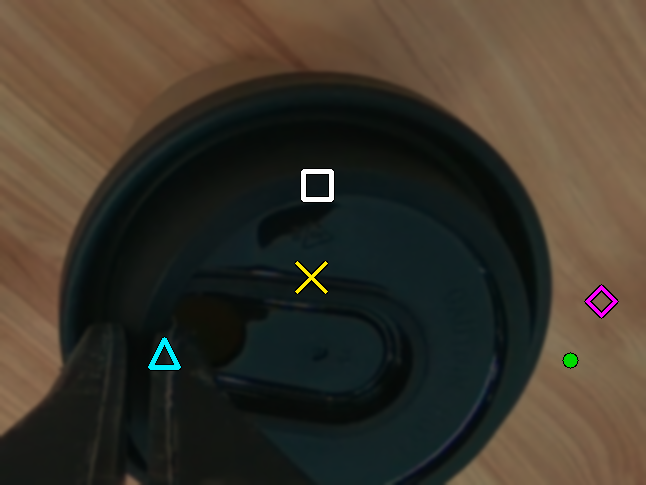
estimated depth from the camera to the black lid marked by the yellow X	0.150 m
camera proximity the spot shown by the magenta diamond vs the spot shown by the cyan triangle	the spot shown by the cyan triangle
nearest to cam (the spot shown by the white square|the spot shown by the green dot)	the spot shown by the white square
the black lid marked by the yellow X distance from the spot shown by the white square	0.017 m
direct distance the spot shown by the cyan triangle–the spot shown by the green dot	0.214 m
